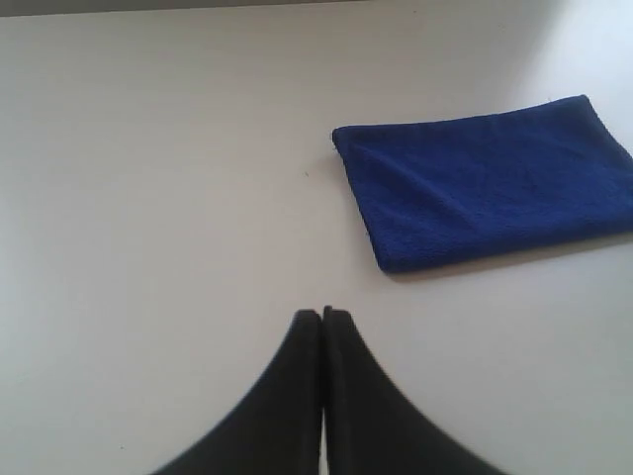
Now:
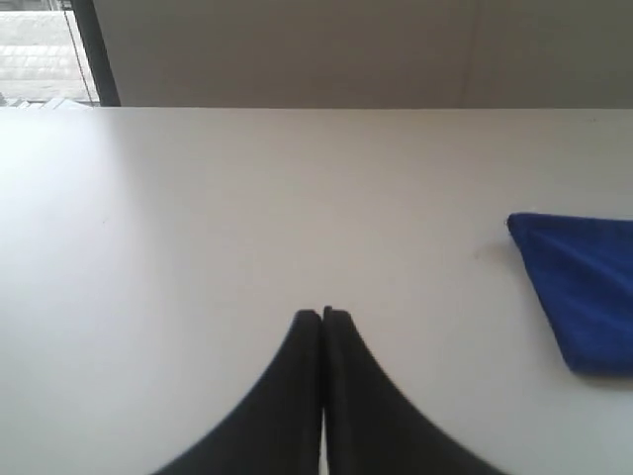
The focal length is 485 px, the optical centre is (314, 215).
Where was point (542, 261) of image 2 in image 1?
[363, 173]
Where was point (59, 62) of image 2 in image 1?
out of view
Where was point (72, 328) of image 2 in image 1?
out of view
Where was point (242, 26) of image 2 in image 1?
out of view
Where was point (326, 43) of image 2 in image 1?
out of view
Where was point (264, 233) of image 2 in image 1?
[89, 175]
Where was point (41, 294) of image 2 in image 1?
out of view
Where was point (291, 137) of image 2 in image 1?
[107, 51]
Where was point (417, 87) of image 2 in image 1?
out of view
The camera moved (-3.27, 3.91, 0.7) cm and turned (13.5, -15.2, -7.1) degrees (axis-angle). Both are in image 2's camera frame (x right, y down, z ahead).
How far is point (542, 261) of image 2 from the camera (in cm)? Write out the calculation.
Same point in image 1: (363, 173)
Lens distortion: small
Corrected for the turn = (363, 173) rotated by (-13.5, 15.2, 7.1) degrees = (499, 305)
Disparity in y = 305 − 261 = 44 px
Pixels from centre = 305 − 215 = 90 px
Depth = (focal length × move down − pixels from centre × move ahead) / disparity = (485 × 3.91 − 90 × 0.7) / 44 = (1896.35 − 63) / 44 = 1833.35 / 44 = 41.7 cm
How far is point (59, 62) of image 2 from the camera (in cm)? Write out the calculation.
Same point in image 1: out of view, so can't triangulate
Depth by eye ≈ 215.8 cm
